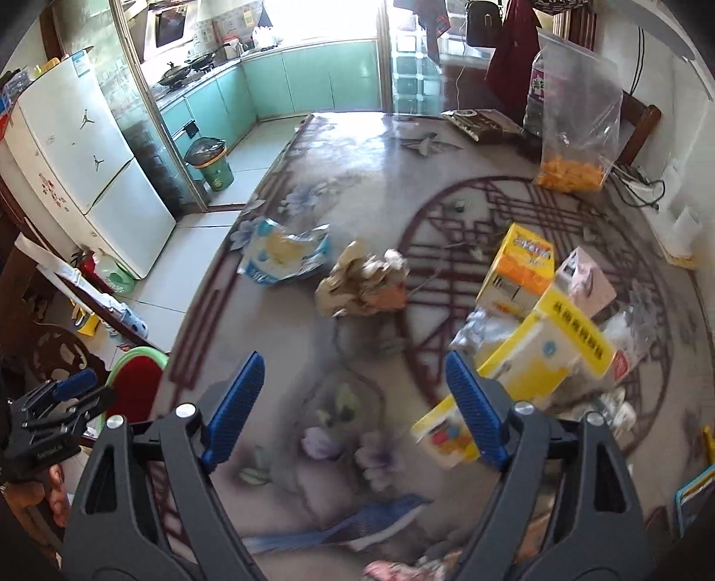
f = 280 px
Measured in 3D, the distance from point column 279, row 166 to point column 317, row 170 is 7.5 cm.
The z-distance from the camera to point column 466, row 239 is 30.7 cm.
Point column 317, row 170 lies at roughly 41.5 cm from the camera.
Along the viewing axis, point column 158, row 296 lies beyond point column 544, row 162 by 92.7 cm.
